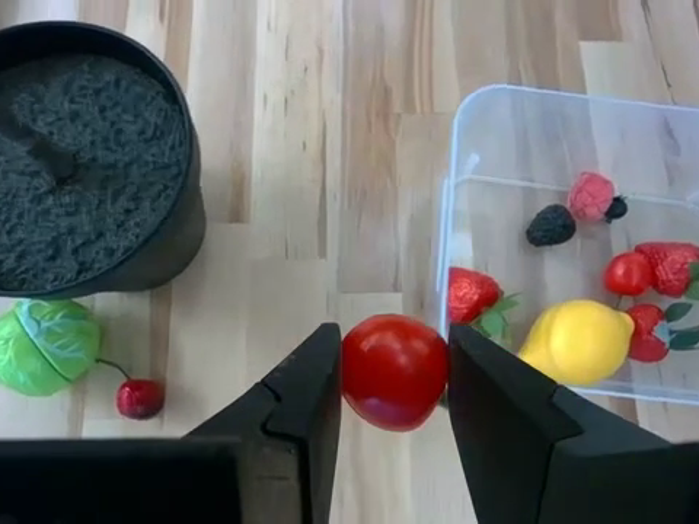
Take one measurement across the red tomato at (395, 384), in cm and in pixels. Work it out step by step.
Actual span ≈ 2.4 cm
Endpoints: (395, 315), (395, 430)
Span in the image = 430 - 315 = 115 px
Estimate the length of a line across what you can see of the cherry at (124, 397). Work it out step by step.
Actual span ≈ 1.8 cm
Endpoints: (118, 412), (132, 379)
Span in the image = sqrt((132 - 118)^2 + (412 - 379)^2) = 36 px
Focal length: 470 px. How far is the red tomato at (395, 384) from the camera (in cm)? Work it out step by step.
Distance from the camera = focal length * actual span / span in the image = 470 * 2.4 / 115 = 9.8 cm
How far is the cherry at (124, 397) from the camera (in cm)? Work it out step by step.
Distance from the camera = focal length * actual span / span in the image = 470 * 1.8 / 36 = 23.5 cm
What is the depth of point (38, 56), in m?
0.204
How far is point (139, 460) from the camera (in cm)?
3.4
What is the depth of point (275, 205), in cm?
27.7
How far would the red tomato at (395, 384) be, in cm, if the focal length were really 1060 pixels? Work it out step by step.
Distance from the camera = focal length * actual span / span in the image = 1060 * 2.4 / 115 = 22.1 cm
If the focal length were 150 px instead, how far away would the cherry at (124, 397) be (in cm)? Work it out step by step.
Distance from the camera = focal length * actual span / span in the image = 150 * 1.8 / 36 = 7.5 cm
